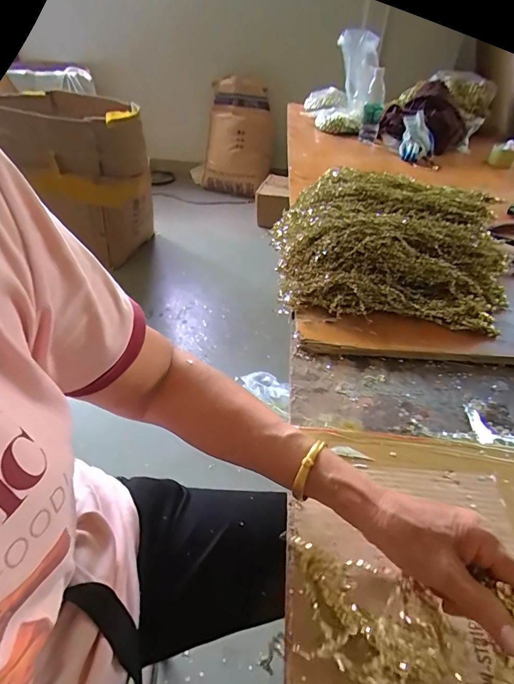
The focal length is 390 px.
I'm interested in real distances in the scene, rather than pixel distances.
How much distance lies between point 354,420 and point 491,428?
0.161 metres

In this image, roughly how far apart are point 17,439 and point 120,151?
1.514 metres

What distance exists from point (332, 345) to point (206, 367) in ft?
0.764

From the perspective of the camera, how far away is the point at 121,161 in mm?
1481

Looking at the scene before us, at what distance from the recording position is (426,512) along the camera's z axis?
272 mm

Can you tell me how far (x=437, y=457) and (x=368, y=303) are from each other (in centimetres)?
25.0

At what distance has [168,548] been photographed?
39.8 centimetres

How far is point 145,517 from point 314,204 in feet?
1.668

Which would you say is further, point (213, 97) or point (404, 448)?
point (213, 97)

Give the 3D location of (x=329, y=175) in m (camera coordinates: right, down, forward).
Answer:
(0.122, -0.283, 0.660)

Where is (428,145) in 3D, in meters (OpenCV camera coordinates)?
(0.511, -0.587, 1.163)

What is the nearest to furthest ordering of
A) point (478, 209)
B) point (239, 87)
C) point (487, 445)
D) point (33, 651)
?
point (33, 651) → point (487, 445) → point (478, 209) → point (239, 87)

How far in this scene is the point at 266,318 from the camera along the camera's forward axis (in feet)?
5.260

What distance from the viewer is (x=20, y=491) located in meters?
0.197

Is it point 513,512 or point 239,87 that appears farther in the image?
point 239,87

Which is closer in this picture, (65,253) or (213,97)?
(65,253)

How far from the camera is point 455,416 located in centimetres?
47.3

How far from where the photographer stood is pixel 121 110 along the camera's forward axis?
53.36 inches

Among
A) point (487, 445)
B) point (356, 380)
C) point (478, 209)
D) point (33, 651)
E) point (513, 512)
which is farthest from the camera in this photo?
point (478, 209)

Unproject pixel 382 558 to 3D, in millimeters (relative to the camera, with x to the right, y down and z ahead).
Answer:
(109, 188, 337)

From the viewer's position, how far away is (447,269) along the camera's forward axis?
57.7cm

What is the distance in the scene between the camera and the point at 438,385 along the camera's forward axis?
51.3cm

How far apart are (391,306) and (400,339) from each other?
0.200 feet
